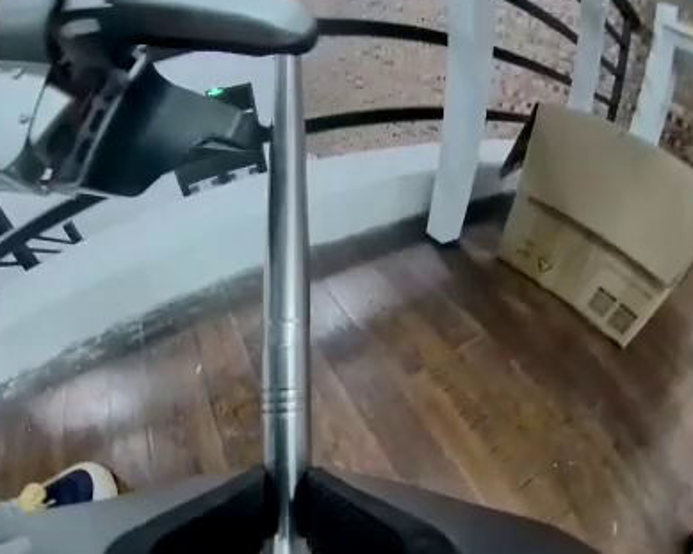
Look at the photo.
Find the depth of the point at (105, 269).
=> 34.8 cm
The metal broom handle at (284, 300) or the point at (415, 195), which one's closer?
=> The metal broom handle at (284, 300)
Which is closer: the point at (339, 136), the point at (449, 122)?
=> The point at (449, 122)
